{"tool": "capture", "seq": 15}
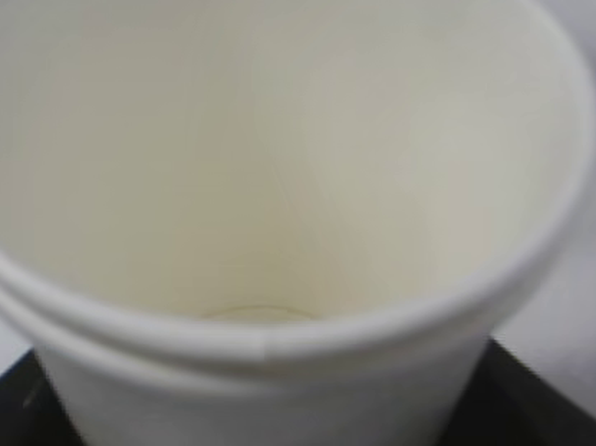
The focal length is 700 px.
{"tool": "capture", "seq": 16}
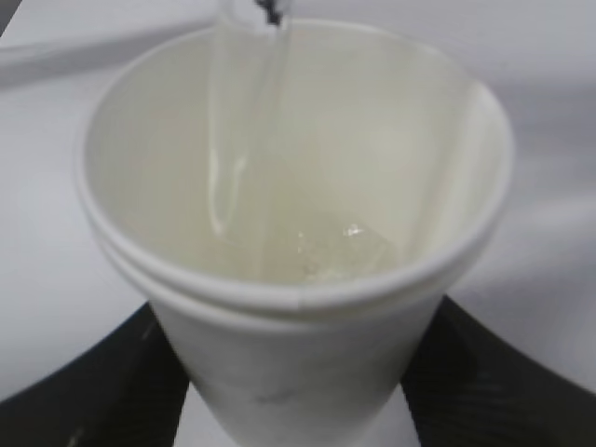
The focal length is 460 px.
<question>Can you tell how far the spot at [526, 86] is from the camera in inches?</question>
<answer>12.3 inches</answer>
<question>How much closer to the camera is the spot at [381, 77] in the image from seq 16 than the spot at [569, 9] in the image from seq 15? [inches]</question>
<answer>9.9 inches</answer>
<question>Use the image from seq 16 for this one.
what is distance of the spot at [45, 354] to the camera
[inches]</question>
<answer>8.6 inches</answer>
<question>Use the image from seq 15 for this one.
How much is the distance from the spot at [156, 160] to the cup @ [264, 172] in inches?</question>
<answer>0.8 inches</answer>
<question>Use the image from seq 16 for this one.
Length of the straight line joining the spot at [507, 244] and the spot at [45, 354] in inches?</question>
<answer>9.0 inches</answer>
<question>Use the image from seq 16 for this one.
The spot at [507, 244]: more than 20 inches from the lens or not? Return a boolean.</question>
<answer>False</answer>
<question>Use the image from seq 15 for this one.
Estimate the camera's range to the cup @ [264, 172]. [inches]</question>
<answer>5.1 inches</answer>
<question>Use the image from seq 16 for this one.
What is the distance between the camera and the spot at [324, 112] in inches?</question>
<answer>4.5 inches</answer>
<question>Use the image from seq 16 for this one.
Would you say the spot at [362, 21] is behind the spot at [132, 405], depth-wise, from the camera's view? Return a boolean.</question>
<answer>True</answer>
